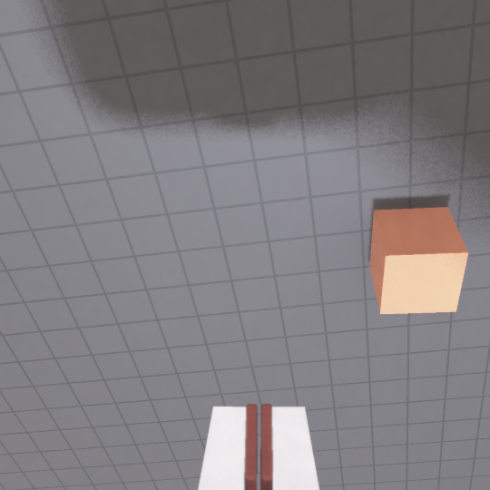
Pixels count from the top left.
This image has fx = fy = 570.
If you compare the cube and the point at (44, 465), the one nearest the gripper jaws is the cube.
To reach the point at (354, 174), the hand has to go right.
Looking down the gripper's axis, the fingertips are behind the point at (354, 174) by 10cm.
